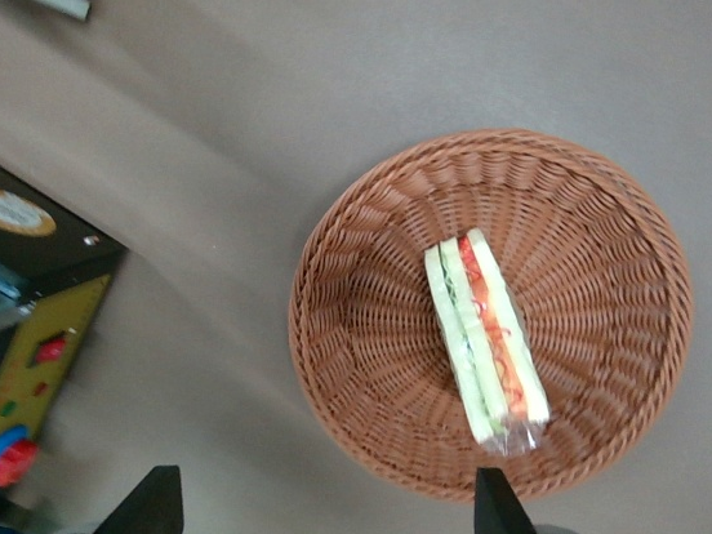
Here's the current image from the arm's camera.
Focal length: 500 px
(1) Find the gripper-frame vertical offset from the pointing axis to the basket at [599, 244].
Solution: up 6.8 cm
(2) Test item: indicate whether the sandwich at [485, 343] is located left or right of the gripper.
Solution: right
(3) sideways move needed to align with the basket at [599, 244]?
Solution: right 19.2 cm
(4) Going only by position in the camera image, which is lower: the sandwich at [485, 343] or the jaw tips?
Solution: the jaw tips
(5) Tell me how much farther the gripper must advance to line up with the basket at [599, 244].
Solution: approximately 23.7 cm
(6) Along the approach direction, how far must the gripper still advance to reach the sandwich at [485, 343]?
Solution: approximately 17.2 cm
